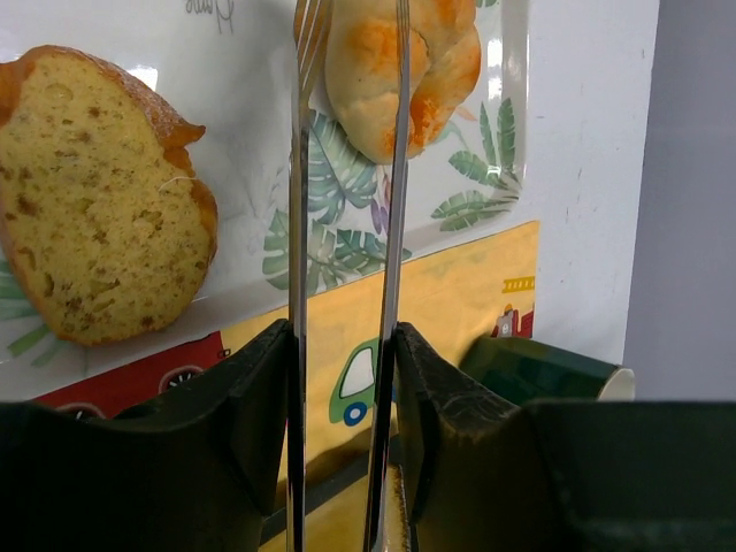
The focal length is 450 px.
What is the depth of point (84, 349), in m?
0.187
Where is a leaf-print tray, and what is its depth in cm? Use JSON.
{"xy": [466, 183], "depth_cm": 33.0}
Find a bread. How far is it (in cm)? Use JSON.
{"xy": [108, 217], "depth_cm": 16.4}
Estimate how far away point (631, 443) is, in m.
0.032
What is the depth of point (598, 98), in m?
0.439
